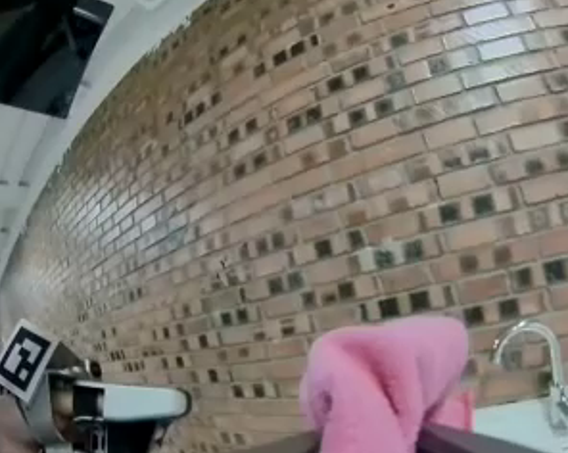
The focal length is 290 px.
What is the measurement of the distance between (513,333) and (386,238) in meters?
0.35

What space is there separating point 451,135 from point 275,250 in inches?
21.50

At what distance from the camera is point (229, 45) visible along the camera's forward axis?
3.395 feet

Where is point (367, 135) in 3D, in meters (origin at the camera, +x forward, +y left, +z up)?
(0.700, -0.196, 0.232)

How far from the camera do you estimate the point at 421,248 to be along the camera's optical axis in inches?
23.62

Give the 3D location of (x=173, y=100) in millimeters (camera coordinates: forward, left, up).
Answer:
(1180, 452, 497)

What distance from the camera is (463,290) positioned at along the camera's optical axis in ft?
1.76

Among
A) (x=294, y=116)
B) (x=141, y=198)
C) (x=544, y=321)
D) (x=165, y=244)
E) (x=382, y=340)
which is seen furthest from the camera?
(x=141, y=198)

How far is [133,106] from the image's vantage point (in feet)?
4.51

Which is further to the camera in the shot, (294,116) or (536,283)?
(294,116)

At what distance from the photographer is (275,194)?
0.84m

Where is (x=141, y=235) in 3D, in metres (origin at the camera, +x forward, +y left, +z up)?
(1.236, 0.595, -0.023)

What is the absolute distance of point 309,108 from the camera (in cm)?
80.5

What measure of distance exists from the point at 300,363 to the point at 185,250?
0.57 metres

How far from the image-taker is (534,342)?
0.43 m

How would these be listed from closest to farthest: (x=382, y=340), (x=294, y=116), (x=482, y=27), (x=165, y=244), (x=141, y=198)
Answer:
(x=382, y=340) < (x=482, y=27) < (x=294, y=116) < (x=165, y=244) < (x=141, y=198)

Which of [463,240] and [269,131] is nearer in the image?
[463,240]

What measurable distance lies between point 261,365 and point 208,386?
0.975 feet

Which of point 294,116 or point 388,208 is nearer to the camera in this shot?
point 388,208

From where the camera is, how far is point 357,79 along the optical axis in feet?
2.40

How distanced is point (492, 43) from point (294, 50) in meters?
0.56

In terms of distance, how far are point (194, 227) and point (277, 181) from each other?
1.197 ft

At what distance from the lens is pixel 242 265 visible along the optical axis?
897 mm
